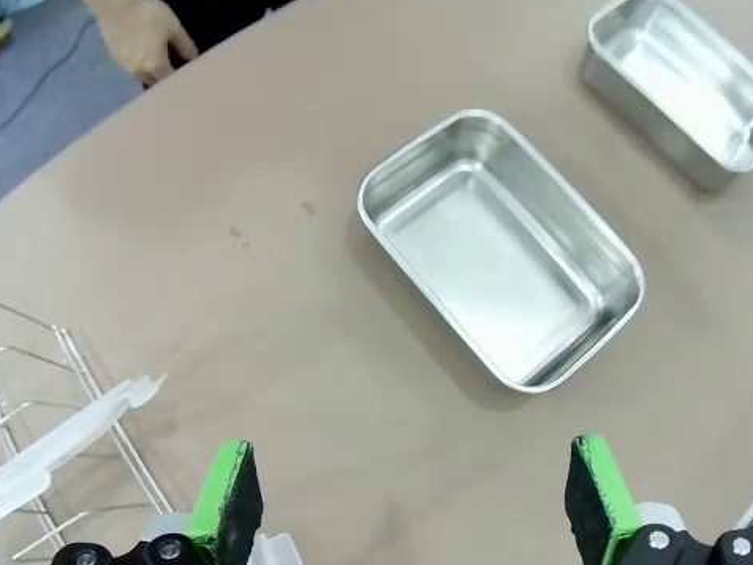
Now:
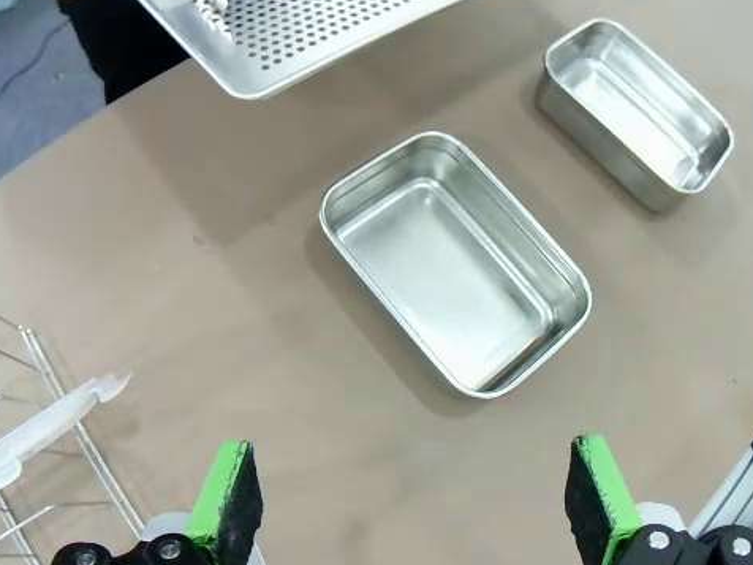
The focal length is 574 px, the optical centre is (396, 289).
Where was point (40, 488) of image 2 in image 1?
[78, 490]
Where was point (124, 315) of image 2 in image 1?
[159, 312]
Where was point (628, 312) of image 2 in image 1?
[681, 298]
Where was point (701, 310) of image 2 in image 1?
out of view
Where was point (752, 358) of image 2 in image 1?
out of view
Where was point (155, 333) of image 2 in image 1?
[192, 329]
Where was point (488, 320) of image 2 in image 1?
[536, 309]
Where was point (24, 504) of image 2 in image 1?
[63, 506]
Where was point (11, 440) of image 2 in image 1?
[43, 447]
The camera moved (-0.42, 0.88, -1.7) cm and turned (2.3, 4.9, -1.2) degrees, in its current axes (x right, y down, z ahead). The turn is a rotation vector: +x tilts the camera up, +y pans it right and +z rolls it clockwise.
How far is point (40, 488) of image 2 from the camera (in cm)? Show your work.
In image 1: (78, 490)
Lens distortion: too large to triangulate
Depth by eye: about 34.3 cm
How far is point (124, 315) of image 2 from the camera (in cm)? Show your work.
In image 1: (159, 312)
Lens distortion: too large to triangulate
Depth by eye: about 39.7 cm
